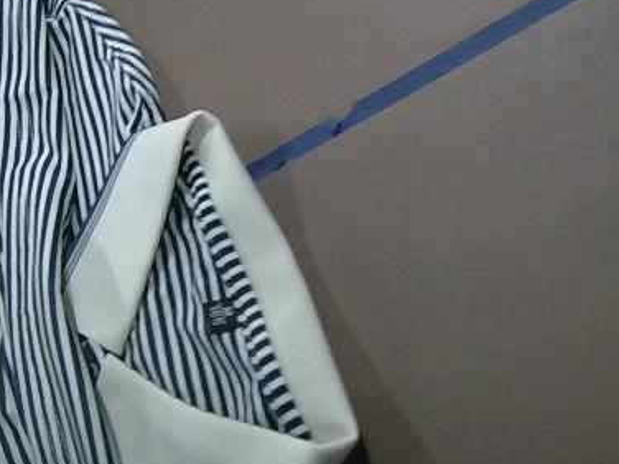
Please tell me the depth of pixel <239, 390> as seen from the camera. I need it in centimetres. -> Depth: 31.7 cm.
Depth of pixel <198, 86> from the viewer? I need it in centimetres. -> Somewhere near 37.0 cm.
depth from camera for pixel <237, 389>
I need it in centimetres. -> Its depth is about 31.7 cm.
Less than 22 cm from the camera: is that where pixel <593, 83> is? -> No.
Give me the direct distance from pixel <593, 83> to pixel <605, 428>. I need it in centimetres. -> Around 12.8 cm, point to point.
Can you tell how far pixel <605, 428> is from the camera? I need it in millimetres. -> 258 mm, roughly.
